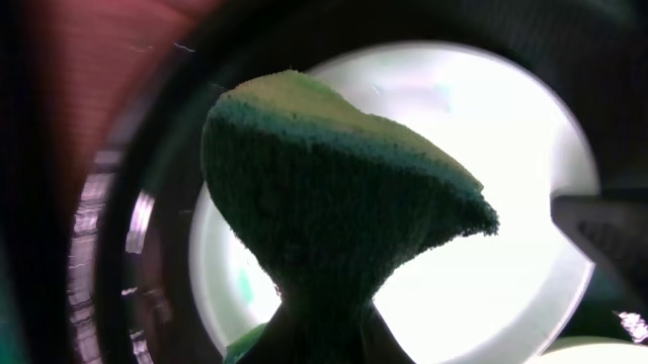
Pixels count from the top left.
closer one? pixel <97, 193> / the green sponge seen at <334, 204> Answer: the green sponge seen at <334, 204>
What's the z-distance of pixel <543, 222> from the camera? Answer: approx. 6.9 inches
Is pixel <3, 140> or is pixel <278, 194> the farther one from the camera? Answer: pixel <3, 140>
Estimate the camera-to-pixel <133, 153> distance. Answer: approx. 5.8 inches
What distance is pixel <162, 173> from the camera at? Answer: approx. 5.9 inches
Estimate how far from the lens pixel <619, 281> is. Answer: approx. 5.3 inches
